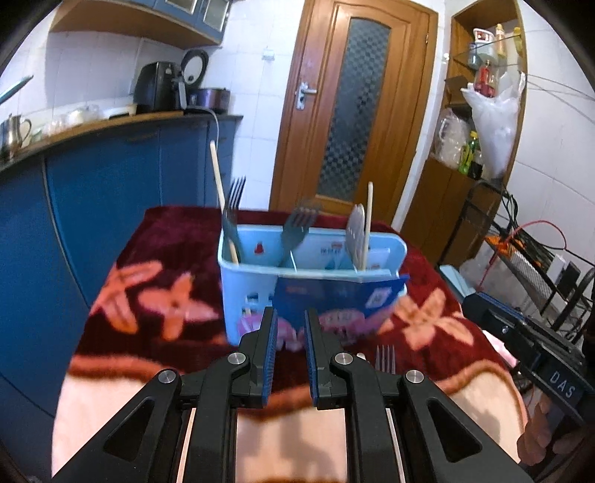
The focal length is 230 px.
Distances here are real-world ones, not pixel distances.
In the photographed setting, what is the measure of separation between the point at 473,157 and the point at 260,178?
129.2 centimetres

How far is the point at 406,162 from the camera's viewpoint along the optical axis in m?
1.270

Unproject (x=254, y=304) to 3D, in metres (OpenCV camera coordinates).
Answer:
(-0.032, 0.041, 0.184)

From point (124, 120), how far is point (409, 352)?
0.822 metres

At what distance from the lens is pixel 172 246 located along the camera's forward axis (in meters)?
0.335

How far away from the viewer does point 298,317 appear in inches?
7.52

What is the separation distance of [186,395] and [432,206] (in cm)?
125.2

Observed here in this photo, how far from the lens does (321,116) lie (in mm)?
1197

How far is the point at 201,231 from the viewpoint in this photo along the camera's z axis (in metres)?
0.386

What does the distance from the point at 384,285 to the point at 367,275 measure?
0.023 meters

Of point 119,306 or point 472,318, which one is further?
point 119,306

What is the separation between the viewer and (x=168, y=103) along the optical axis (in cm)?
78.6

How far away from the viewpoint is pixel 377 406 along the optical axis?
0.178 feet

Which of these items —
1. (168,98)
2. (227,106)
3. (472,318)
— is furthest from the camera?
(227,106)

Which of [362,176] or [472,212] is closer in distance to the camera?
[472,212]

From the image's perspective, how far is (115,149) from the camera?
458 millimetres

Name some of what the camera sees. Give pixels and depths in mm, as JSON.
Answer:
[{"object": "spoon", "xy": [356, 227], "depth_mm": 204}, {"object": "plastic caddy", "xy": [257, 290], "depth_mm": 175}]

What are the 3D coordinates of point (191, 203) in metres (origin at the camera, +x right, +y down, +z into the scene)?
(-0.502, -0.252, 1.041)
